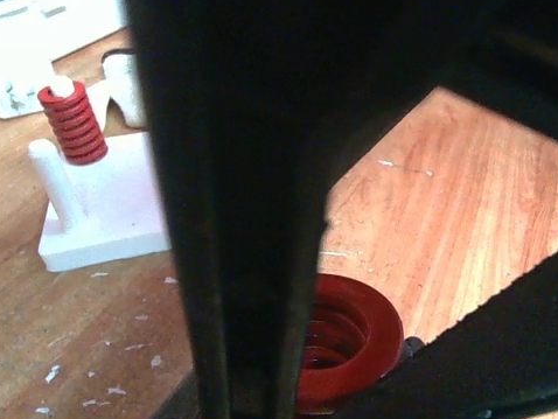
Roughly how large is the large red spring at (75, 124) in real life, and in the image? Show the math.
Actual size: about 5.8 cm
Opposite edges: (57, 83), (93, 163)
Size in pixels = sqrt((93 - 57)^2 + (163 - 83)^2) = 88 px
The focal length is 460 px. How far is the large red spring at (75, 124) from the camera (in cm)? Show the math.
Distance = focal length * actual size / size in pixels = 460 * 5.8 / 88 = 30.3 cm
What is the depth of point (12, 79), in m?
0.382
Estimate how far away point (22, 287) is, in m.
0.259
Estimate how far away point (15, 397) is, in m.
0.210
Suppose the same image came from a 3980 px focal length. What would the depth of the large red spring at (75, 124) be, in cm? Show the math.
Distance = focal length * actual size / size in pixels = 3980 * 5.8 / 88 = 262.3 cm
